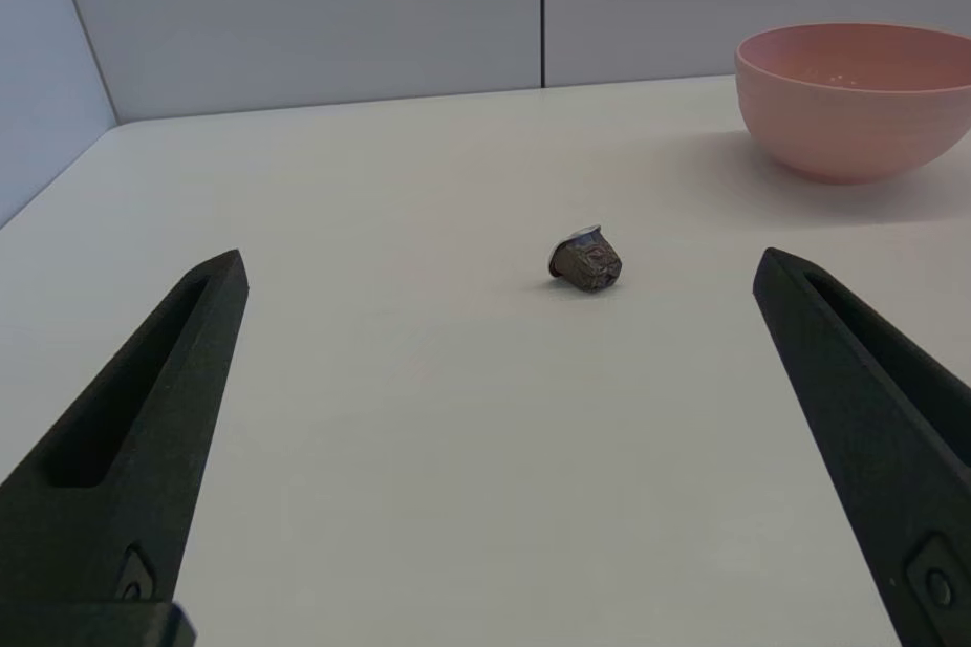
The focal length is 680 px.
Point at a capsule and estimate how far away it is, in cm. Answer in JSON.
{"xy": [587, 260], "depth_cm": 34.5}
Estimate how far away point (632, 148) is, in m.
0.497
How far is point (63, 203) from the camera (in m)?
0.499
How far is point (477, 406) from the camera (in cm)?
29.0
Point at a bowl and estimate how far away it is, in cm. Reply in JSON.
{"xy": [869, 99], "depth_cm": 36.0}
